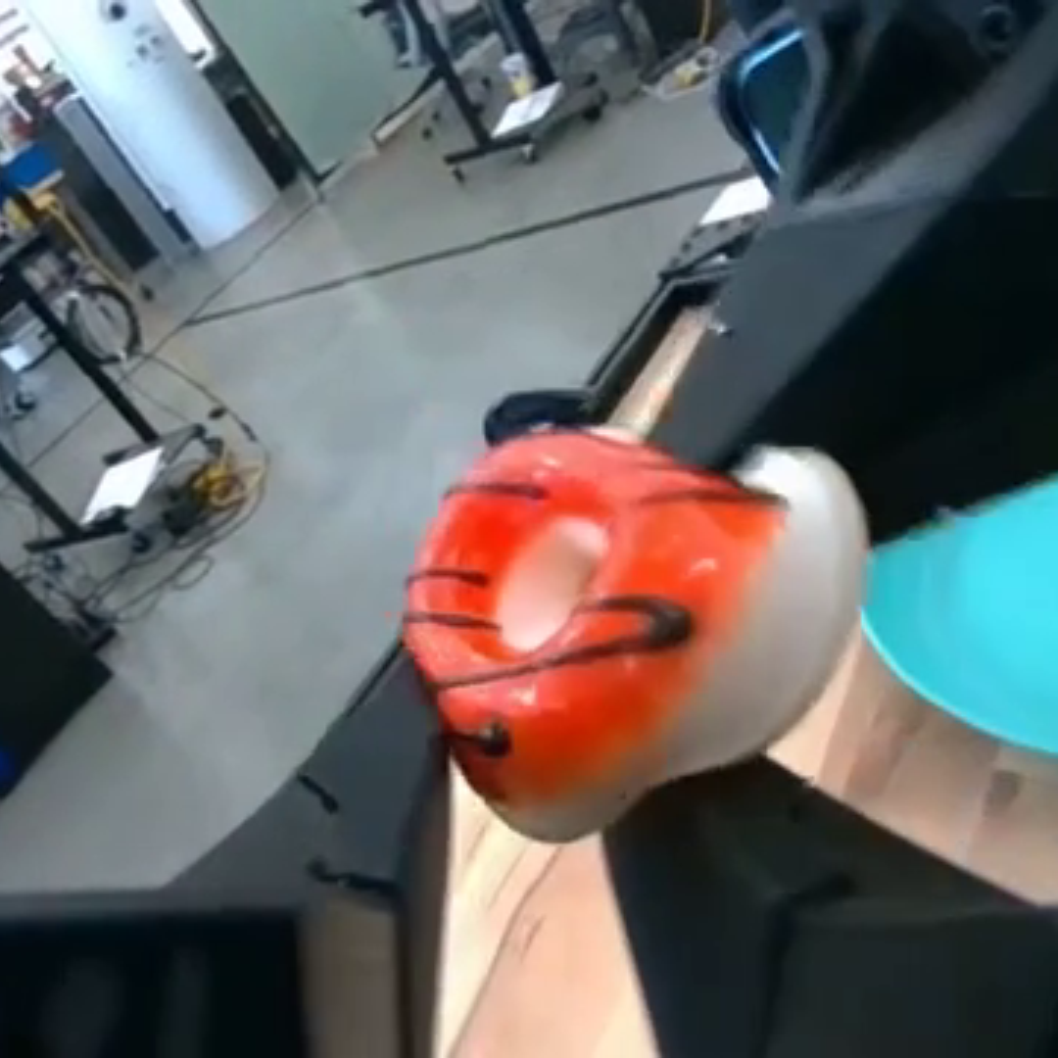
Based on the image, is the donut less than 2 cm across?
Answer:
no
relative to the light blue plate at (1015, 636), is the donut left or right in the picture?
Answer:
left
So to get the donut to the light blue plate at (1015, 636), are we moving it closer to the camera or farther from the camera?
Answer:
farther
